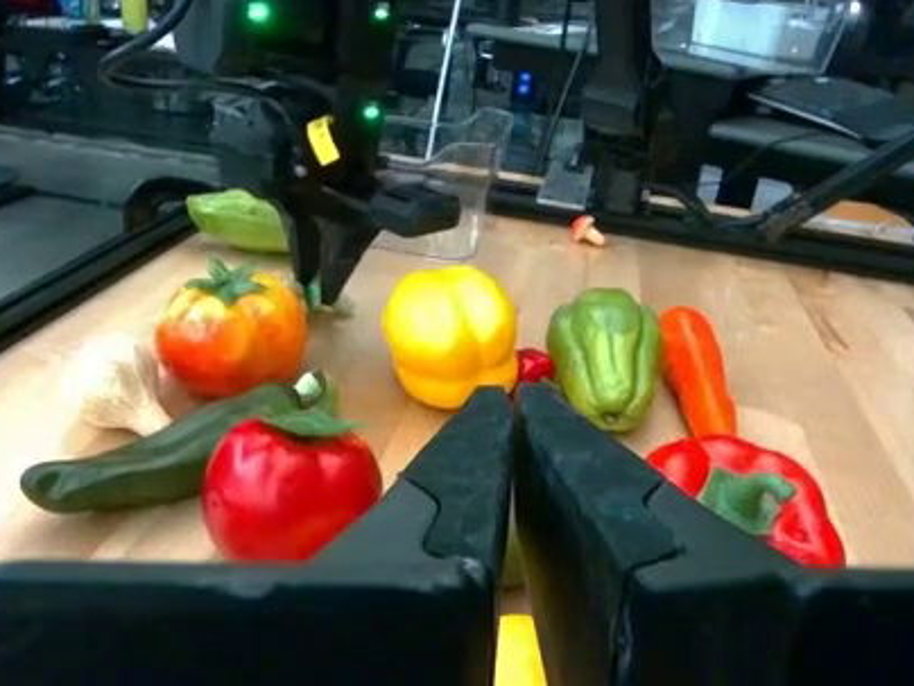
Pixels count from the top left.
Poking the red pepper at 740,478 so it drifts toward the yellow pepper at 449,320: right or left side, as the camera sees it?
A) left
B) right
B
Would a gripper moving from the tomato at 231,322 to the yellow pepper at 449,320 need to go rightward in the frame?
A) yes
B) no
A
If someone who confuses left with right were asked to point at the object on the left here, which would they point at, the tomato at 231,322 or the red pepper at 740,478?
A) the red pepper
B) the tomato
A
Assuming identical actual sizes, which would cover more pixels: the tomato at 231,322 or the red pepper at 740,478?
A) the tomato
B) the red pepper
B
If a depth map placed the yellow pepper at 449,320 at the distance where the red pepper at 740,478 really is, would the mapped distance for the yellow pepper at 449,320 be too high or too low?
A) too high
B) too low
B
Scrolling through this picture from its lower end, which of the yellow pepper at 449,320 or the red pepper at 740,478 do you come across first?
A) the yellow pepper
B) the red pepper
B
